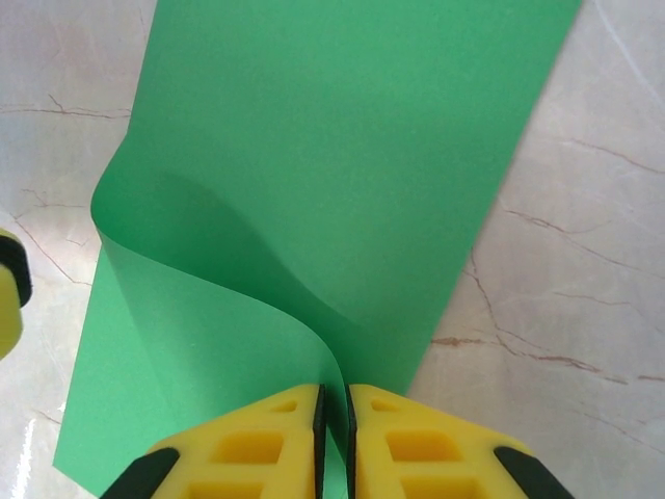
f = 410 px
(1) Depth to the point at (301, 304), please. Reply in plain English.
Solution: It's 4.0 in away.
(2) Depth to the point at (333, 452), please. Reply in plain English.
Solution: It's 3.8 in away.
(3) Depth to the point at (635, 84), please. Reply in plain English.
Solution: It's 3.0 in away.
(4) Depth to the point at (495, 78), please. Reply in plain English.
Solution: It's 3.2 in away.
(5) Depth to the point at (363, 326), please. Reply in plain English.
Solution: It's 3.8 in away.
